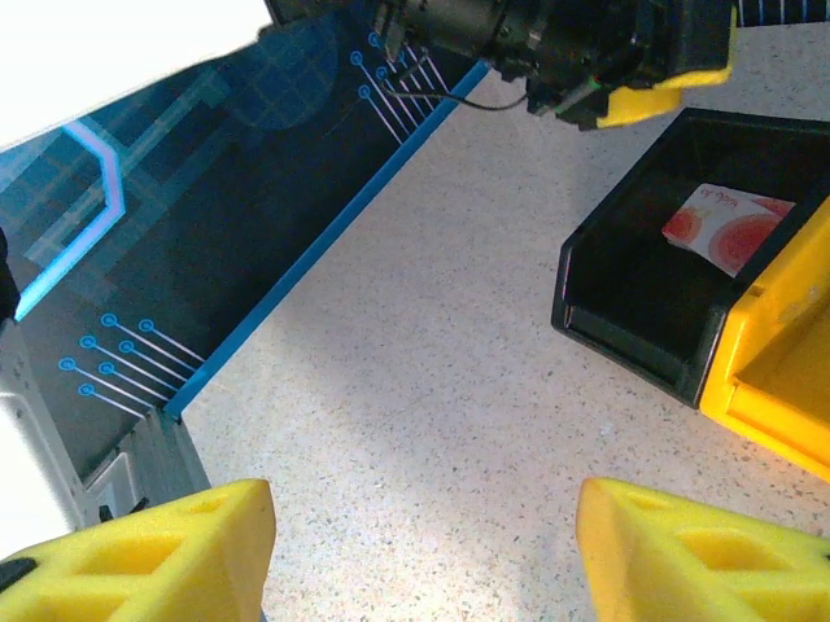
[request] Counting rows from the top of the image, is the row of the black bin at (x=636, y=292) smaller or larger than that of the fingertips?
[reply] Smaller
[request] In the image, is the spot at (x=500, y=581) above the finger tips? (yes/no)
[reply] No
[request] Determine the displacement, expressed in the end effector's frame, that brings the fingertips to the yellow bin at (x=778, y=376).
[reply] Right 21.4 cm, down 9.3 cm, forward 18.7 cm
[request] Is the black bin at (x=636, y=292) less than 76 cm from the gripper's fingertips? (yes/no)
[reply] Yes
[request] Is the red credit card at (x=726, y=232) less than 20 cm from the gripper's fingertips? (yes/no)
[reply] No
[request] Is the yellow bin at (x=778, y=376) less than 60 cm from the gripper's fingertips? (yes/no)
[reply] Yes
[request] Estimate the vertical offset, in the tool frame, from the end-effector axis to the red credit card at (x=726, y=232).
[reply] Down 3.5 cm
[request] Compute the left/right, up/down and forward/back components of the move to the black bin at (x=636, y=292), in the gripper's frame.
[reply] Right 16.6 cm, down 8.4 cm, forward 29.1 cm
